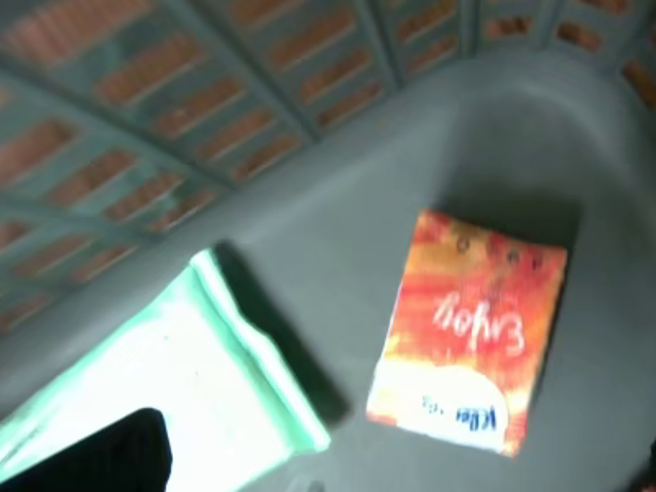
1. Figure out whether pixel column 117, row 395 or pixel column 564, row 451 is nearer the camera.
Pixel column 564, row 451
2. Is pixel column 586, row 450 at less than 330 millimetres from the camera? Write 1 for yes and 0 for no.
1
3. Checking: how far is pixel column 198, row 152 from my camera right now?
170 millimetres
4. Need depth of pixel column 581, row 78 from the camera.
190 millimetres
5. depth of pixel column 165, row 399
212 millimetres
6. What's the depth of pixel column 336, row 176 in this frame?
209 millimetres
